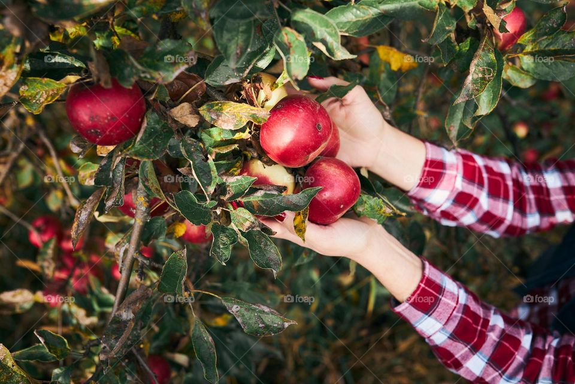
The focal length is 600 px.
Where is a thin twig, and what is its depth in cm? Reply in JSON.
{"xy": [132, 245], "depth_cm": 65.5}
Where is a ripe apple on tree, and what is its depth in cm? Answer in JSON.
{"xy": [105, 112], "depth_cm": 57.3}
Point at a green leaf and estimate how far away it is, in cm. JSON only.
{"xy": [279, 202], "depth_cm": 60.3}
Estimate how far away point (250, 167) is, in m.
0.68
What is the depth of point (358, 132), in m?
0.83
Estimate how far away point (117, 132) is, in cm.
58.9
